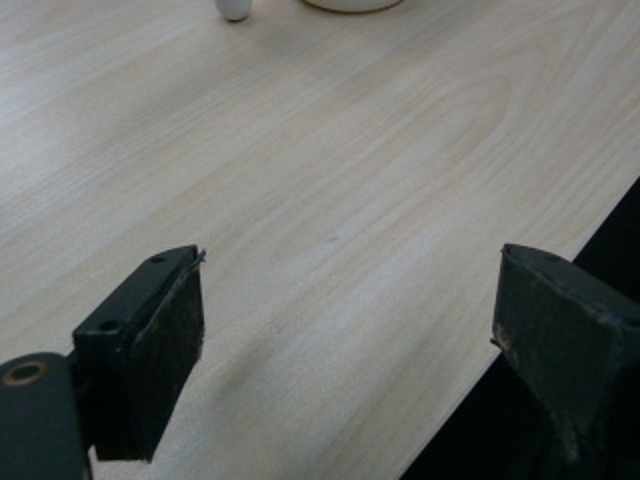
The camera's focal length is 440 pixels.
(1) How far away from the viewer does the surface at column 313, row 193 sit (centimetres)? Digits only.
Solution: 15.0
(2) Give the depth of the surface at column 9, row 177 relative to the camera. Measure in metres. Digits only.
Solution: 0.155
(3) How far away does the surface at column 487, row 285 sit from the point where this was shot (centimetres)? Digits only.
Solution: 13.1
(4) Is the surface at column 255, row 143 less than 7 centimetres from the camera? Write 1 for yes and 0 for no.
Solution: 0
